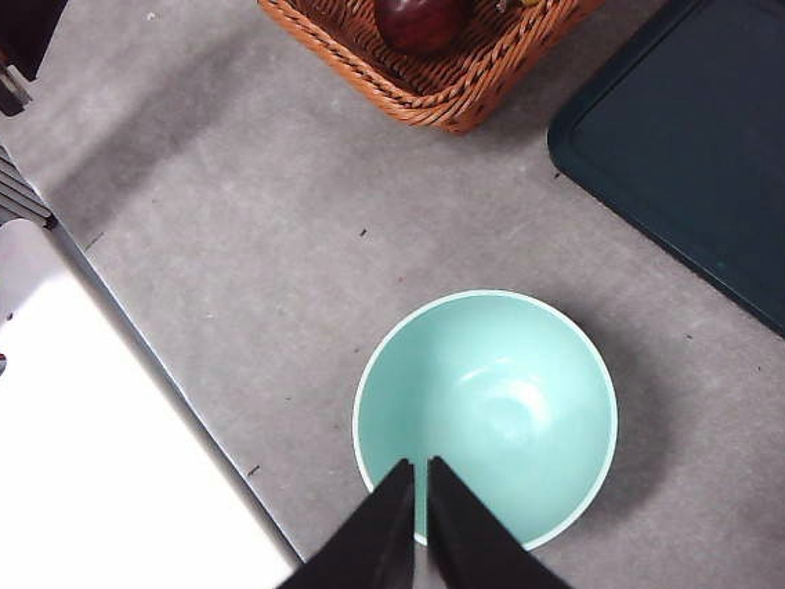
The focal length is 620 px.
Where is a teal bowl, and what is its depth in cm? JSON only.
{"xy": [484, 414], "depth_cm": 33.5}
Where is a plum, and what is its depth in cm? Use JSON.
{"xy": [420, 21], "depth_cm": 36.7}
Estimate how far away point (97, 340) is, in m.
0.423
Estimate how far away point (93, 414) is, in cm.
40.5
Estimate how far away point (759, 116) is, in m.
0.335
